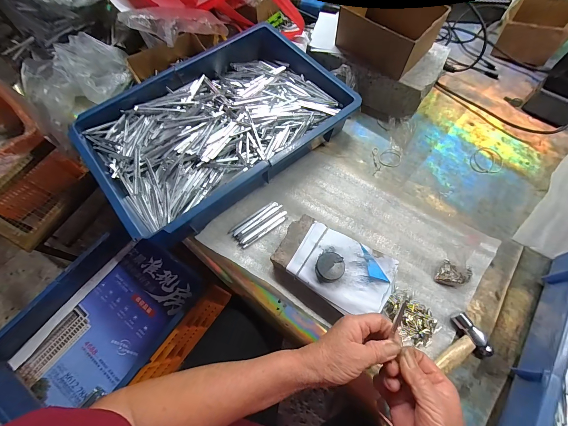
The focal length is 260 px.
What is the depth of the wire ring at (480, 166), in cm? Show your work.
Opposite edges: (468, 160), (502, 160)
True span ≈ 6.5 cm
Apparent span = 502 - 468 = 34 px
Distance = focal length · true span / apparent span = 260 · 6.5 / 34 = 49.7 cm
